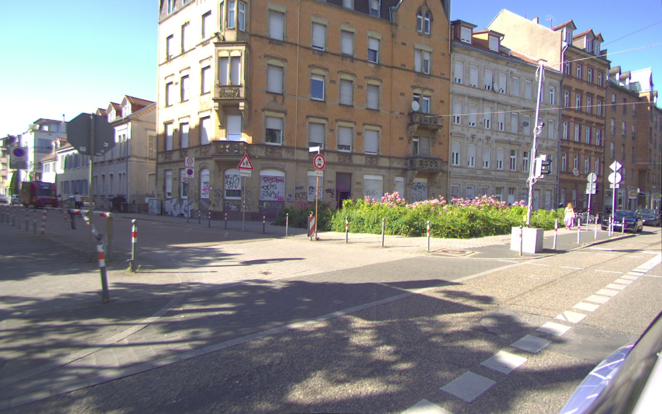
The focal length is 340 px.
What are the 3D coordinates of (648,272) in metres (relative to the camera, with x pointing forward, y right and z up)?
(7.74, 7.29, -1.51)

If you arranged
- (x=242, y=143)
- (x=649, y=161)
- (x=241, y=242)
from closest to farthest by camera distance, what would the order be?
(x=241, y=242), (x=242, y=143), (x=649, y=161)

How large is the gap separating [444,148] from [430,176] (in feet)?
8.92

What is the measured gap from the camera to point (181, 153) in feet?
83.6

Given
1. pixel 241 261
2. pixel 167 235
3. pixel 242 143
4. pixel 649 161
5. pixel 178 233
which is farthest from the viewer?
pixel 649 161

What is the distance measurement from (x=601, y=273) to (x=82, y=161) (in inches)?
1884

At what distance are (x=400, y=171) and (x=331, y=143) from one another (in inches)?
248

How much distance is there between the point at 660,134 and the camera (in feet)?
161

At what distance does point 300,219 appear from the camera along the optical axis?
18.0 m

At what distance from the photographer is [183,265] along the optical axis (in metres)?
7.82

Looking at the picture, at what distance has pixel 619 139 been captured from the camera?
41.1 metres

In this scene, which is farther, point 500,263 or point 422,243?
point 422,243

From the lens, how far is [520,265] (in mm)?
8372

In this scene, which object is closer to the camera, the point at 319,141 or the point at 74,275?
the point at 74,275

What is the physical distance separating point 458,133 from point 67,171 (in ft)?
153

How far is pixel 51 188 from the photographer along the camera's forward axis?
1514 inches

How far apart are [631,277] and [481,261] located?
2922 millimetres

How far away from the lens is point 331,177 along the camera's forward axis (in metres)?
24.8

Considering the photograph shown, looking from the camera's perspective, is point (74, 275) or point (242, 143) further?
point (242, 143)

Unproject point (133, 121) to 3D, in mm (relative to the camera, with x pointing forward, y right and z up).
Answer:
(31085, -17520, 7137)

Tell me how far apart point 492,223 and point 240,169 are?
40.4 ft

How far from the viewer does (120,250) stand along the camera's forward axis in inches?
378

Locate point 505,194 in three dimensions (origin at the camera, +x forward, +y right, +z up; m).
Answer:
(32.48, 17.03, 0.82)
